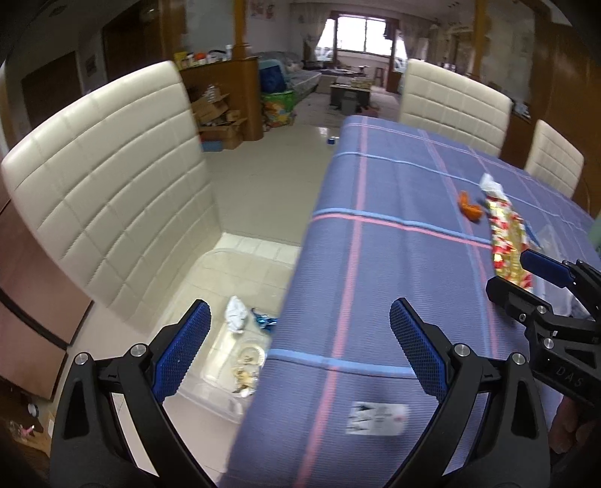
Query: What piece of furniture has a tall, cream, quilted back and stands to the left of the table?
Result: A chair
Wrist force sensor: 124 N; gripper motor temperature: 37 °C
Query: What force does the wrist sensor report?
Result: 124 N
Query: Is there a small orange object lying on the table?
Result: Yes, there is
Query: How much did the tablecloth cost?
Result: Can't tell from the photo
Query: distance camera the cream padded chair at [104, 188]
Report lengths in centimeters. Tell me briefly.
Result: Depth: 27.1 cm.
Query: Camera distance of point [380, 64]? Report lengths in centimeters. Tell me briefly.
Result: Close to 420.6 cm.
